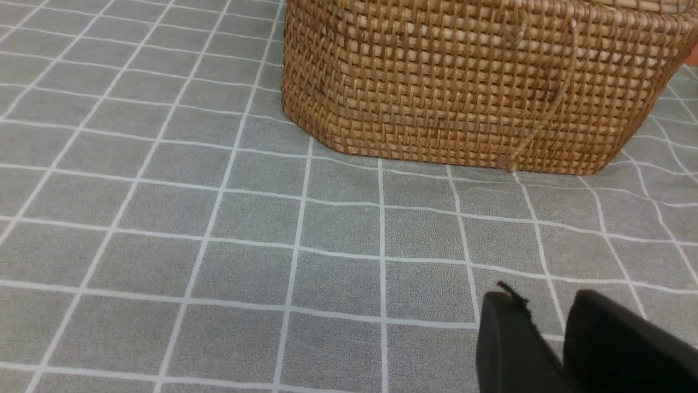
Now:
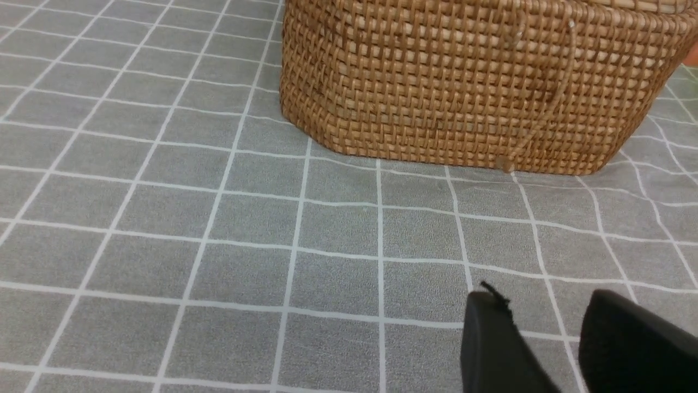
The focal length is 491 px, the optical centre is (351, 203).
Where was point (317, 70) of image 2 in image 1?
[319, 69]
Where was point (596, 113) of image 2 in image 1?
[598, 113]
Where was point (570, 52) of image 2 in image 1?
[572, 51]
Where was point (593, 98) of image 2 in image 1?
[595, 98]
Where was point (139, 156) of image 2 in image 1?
[141, 154]
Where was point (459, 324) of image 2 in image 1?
[462, 324]
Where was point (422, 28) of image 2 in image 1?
[424, 28]
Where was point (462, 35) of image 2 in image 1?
[464, 34]
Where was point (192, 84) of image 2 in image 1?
[193, 83]
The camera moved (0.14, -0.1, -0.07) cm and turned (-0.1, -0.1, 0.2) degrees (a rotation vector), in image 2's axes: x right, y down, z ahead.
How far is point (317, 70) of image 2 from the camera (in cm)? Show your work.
Same point in image 1: (319, 69)
Lens distortion: small
With the camera's turn undone = (319, 69) rotated by (0.1, 0.1, -0.2) degrees = (319, 68)
Shift in x = 319 - 317 = 2 px, too small to triangulate
Depth by eye ~ 30.6 cm
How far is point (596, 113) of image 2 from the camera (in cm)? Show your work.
Same point in image 1: (598, 113)
Lens distortion: small
With the camera's turn undone = (598, 113) rotated by (0.1, 0.1, -0.2) degrees = (599, 111)
Shift in x = 599 - 596 = 3 px, too small to triangulate
Depth by eye ~ 31.5 cm
